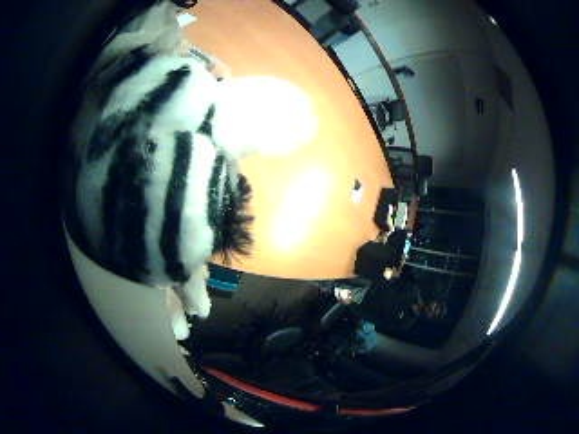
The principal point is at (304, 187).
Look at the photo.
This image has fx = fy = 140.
If I'm looking through this camera, how far away is pixel (x=379, y=208)? Tell me briefly.
The camera is 128.6 centimeters from pixel (x=379, y=208).
Would you say pixel (x=373, y=158) lies more than 90 centimeters from where the camera is? Reply YES or NO.
YES.
How far back from the lens is pixel (x=313, y=214)? Tell me briefly.
Approximately 72.3 centimeters.
Camera-to-pixel (x=292, y=82) range? Tell me briefly.
Close to 58.5 centimeters.
Which sits closer to the camera, pixel (x=312, y=113) or pixel (x=277, y=225), in this frame? Tell me briefly.
The closer one is pixel (x=277, y=225).
How far into the scene is pixel (x=417, y=228), counting from the camera? Tell me briefly.
Estimated at 365.5 centimeters.
Pixel (x=312, y=113) is how far from pixel (x=379, y=208)? Tell me briefly.
~113.5 centimeters
